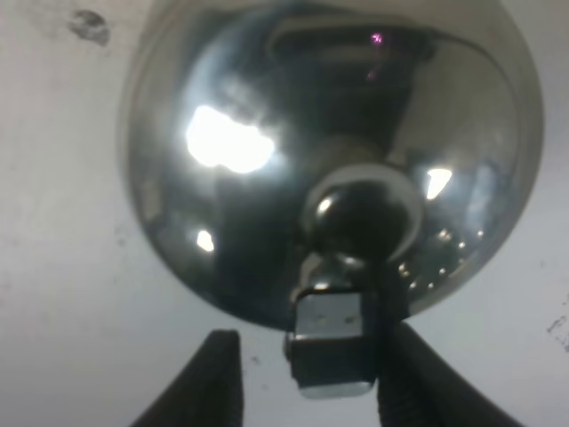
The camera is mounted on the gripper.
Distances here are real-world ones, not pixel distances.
Q1. dist pixel <105, 214> to pixel <169, 354>?
A1. That's roughly 2.4 inches.

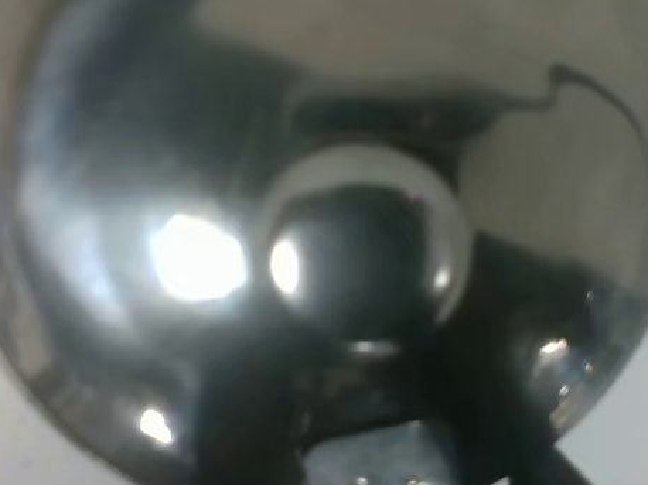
Q2. dist pixel <638, 405> to pixel <13, 457>?
A2. That's roughly 5.6 inches.

